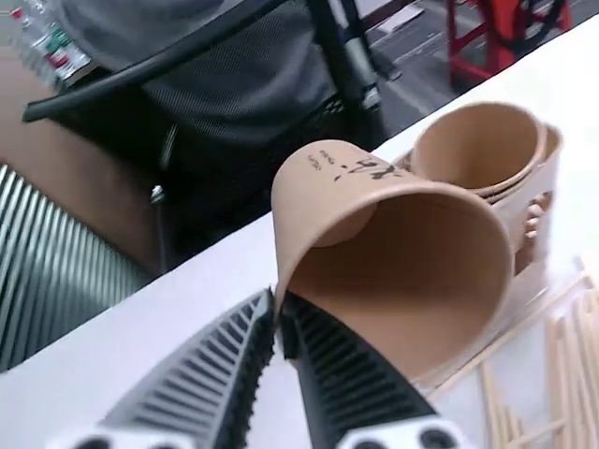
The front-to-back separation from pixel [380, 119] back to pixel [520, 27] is 39.9 centimetres.
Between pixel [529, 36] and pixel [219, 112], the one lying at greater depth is pixel [529, 36].
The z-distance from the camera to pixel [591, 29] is 48.3 centimetres.
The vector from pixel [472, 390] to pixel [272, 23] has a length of 54.4 centimetres.
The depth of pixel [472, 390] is 31.5 centimetres.
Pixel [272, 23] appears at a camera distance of 62.9 centimetres.
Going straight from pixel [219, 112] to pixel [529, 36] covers 102.2 centimetres.
